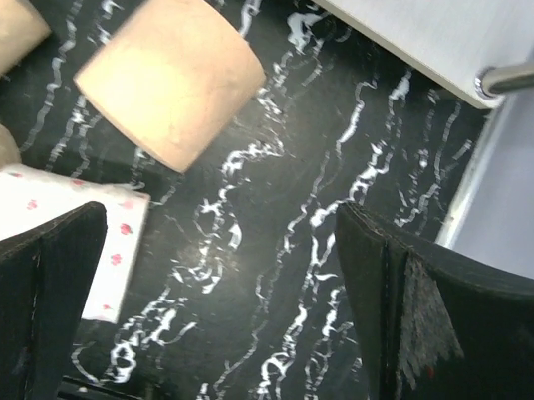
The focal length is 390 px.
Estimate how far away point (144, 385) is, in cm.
39.8
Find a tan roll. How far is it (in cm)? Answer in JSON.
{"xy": [172, 77], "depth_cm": 27.9}
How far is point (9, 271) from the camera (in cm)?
8.4
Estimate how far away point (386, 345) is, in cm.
10.1
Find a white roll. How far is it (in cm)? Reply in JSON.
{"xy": [24, 196], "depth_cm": 28.5}
